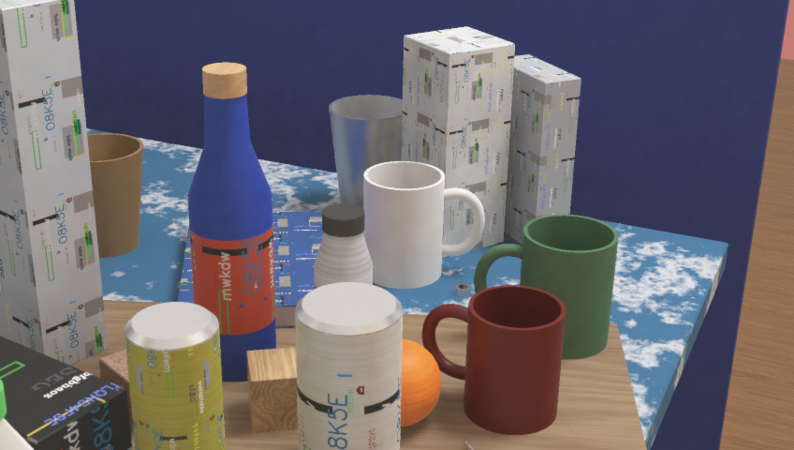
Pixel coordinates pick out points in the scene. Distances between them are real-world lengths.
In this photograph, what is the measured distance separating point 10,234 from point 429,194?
13.36 inches

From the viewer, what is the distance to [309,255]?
3.264ft

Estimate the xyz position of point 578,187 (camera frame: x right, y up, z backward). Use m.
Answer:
(0.202, 0.041, -1.261)

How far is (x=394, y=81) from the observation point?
4.287ft

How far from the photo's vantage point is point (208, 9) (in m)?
1.375

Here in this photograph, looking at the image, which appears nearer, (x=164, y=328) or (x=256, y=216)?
(x=164, y=328)

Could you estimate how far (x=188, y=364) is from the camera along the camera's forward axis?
2.065 feet

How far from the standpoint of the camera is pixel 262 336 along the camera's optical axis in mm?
834

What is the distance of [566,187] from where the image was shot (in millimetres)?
1044

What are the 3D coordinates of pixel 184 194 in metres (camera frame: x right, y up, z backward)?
(-0.221, 0.032, -1.175)

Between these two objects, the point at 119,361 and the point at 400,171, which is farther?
the point at 400,171

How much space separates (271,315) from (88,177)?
16.6 cm

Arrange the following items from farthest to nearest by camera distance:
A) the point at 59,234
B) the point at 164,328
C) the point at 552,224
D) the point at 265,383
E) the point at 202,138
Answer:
the point at 202,138, the point at 552,224, the point at 59,234, the point at 265,383, the point at 164,328

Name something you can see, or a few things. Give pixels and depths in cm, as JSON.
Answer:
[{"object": "bottle", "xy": [232, 225], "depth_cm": 78.8}]

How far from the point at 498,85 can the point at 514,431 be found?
0.350m

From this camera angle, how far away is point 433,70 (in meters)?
0.991

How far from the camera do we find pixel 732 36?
3.717 ft

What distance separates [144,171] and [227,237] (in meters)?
0.477
